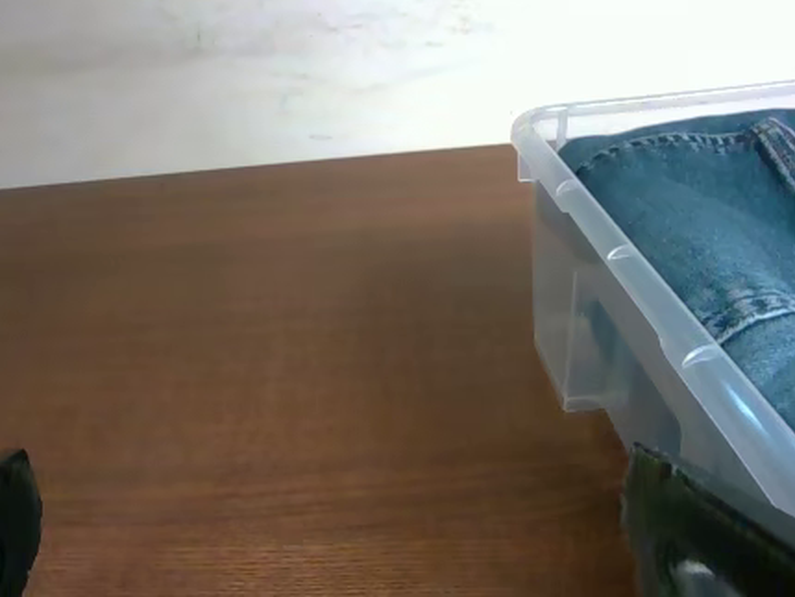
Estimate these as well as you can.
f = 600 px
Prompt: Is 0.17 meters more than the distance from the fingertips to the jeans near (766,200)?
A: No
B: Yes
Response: A

